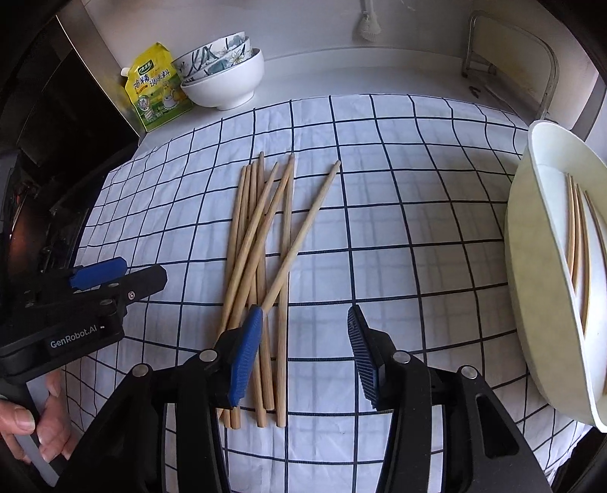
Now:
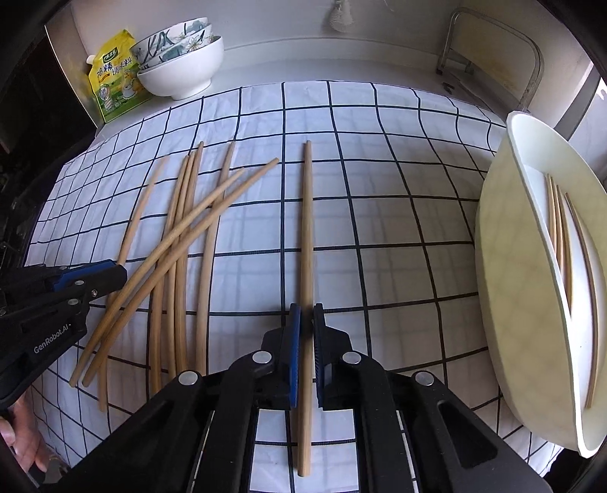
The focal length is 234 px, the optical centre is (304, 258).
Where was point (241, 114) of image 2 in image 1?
[294, 126]
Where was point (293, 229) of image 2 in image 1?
[357, 231]
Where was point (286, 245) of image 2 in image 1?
[353, 245]
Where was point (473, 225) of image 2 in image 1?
[503, 224]
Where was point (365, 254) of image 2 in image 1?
[417, 251]
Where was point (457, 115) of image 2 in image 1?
[486, 122]
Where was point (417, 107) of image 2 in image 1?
[451, 117]
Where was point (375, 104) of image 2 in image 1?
[413, 116]
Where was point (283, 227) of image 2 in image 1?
[349, 229]
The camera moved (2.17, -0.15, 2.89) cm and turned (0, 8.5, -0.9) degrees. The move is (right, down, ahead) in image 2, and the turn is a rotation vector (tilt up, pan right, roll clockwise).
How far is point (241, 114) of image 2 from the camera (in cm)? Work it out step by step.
Same point in image 1: (294, 126)
Lens distortion: too large to triangulate
Depth: about 20.1 cm
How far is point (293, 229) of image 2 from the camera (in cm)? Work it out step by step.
Same point in image 1: (357, 231)
Lens distortion: small
Without the rotation = (357, 231) rotated by (0, -8.5, 0.9) degrees = (322, 232)
Shift in x = 322 - 293 = 29 px
Pixels from centre = 322 - 304 = 18 px
Depth = (focal length * move right - pixels from centre * move ahead) / shift = (234 * 2.17 - 18 * 2.89) / 29 = (507.78 - 52.02) / 29 = 455.76 / 29 = 15.7 cm
